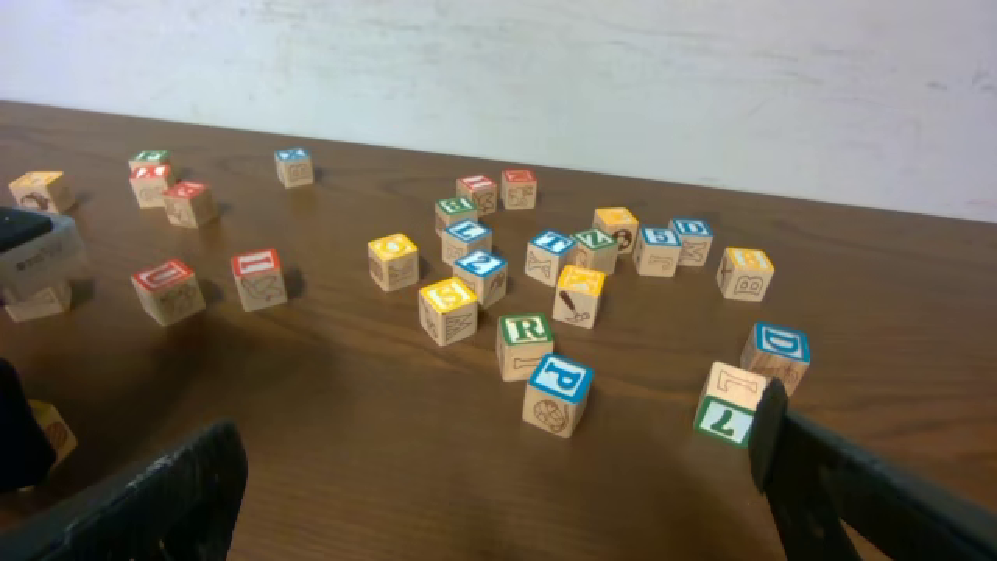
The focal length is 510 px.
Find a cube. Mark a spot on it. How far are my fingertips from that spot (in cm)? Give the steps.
Where the fingertips would meet: pixel (492, 463), depth: about 9.5 cm
Cube: pixel (555, 399), depth: about 27.2 cm
Ahead = object depth - fingertip depth = 27.2 - 9.5 = 17.7 cm
Right of the fingertips: about 3.4 cm
Down from the fingertips: about 3.1 cm
Straight-line distance = sqrt(ahead^2 + right^2 + down^2) = sqrt(17.7^2 + 3.4^2 + 3.1^2) = 18.3 cm
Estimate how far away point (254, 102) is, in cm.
63.7
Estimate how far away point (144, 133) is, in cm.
63.2
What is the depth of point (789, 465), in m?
0.082
